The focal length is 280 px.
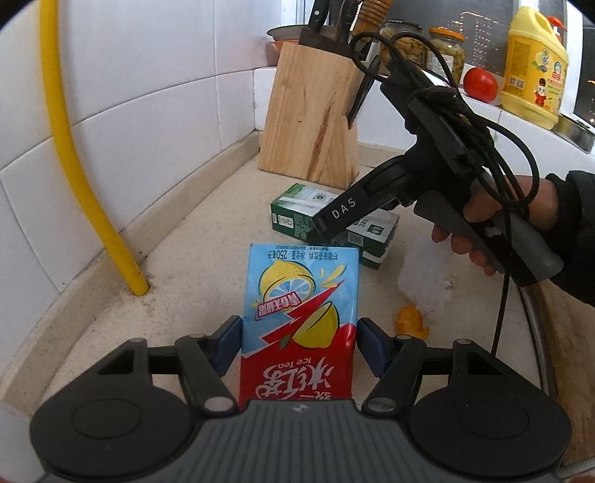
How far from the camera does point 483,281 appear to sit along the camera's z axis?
0.869 ft

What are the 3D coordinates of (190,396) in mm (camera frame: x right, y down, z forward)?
(-29, 37, 64)

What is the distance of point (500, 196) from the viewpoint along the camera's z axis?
0.463 ft

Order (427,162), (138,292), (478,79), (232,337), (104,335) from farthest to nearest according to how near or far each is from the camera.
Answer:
(478,79) > (138,292) > (104,335) > (427,162) > (232,337)

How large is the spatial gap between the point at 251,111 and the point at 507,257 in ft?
1.547

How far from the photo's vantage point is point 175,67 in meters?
0.251

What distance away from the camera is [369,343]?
11.8 cm

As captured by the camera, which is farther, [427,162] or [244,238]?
[244,238]

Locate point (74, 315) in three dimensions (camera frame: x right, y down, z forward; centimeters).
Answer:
(-20.7, 5.3, 19.2)

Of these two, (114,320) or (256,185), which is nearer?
(114,320)

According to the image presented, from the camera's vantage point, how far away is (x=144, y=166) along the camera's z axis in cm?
26.4

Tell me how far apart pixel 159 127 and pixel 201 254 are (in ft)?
0.520

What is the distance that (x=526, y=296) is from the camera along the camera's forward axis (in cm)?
23.8

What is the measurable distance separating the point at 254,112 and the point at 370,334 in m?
0.489

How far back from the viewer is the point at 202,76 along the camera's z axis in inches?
11.96

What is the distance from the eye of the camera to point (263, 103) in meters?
0.460

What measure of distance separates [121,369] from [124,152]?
0.244 meters

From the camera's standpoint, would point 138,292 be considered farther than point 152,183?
No

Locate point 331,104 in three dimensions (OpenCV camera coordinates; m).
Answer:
(0.044, -0.204, 0.325)

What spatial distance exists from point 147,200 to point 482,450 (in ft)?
1.121

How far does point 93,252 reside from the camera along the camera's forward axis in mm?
219

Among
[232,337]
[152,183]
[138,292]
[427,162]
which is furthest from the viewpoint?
[152,183]

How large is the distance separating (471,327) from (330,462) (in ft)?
0.792
